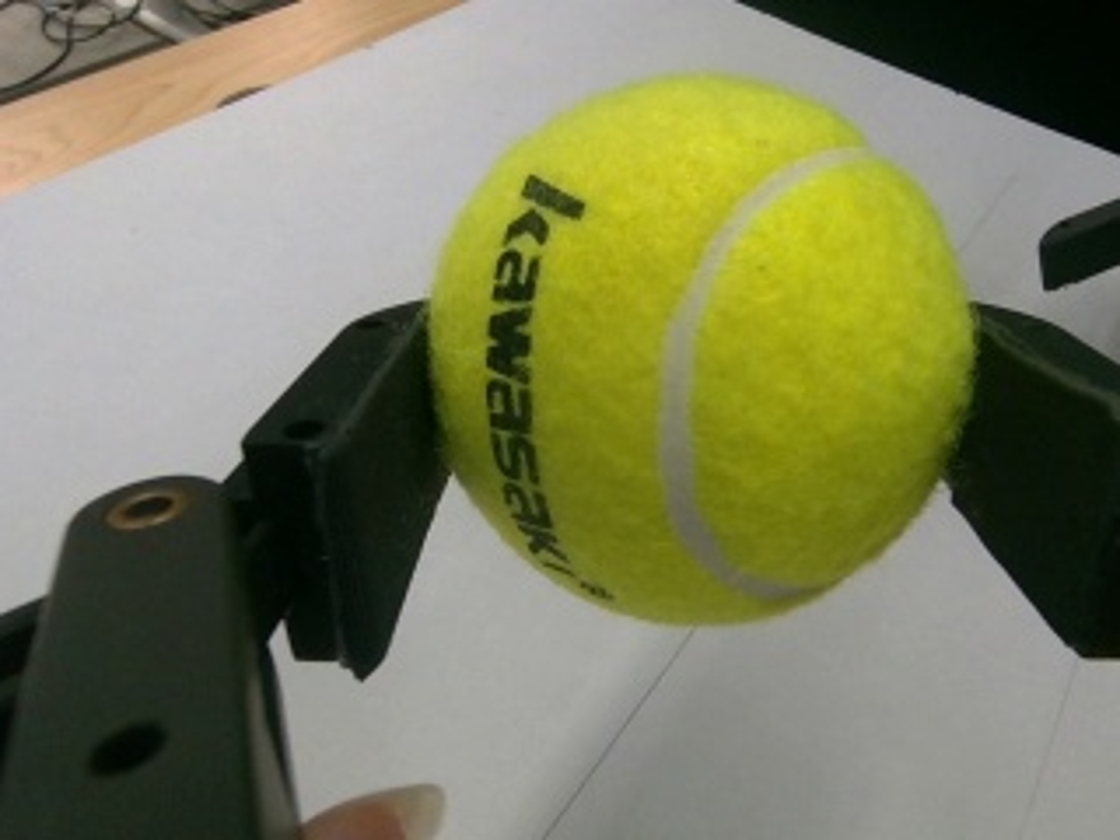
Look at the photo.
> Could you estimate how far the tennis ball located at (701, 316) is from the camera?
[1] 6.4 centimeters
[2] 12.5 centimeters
[1]
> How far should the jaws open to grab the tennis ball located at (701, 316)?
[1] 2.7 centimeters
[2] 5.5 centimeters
[2]
